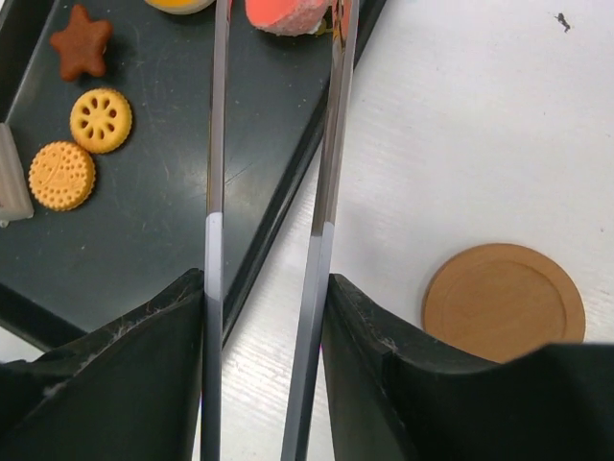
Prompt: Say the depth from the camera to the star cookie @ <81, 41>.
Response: 26.6 cm.

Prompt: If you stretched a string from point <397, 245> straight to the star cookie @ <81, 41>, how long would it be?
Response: 25.1 cm.

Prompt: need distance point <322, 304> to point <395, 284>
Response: 14.4 cm.

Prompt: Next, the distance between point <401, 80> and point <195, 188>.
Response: 15.2 cm.

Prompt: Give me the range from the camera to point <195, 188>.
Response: 27.7 cm.

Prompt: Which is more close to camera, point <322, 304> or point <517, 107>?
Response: Point <322, 304>.

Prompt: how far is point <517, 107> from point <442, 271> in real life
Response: 11.0 cm.

